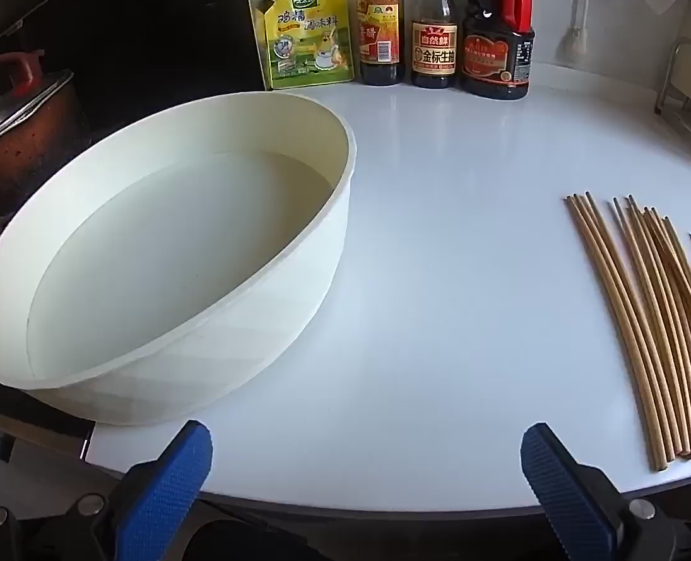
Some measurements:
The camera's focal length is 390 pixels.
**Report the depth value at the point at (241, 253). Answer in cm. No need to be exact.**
25cm

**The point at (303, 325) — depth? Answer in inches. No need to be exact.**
8in

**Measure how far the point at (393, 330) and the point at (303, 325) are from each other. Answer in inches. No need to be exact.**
2in

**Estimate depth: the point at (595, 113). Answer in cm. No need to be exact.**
44cm

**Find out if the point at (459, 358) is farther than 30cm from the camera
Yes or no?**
no

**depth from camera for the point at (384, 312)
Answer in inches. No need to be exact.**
9in

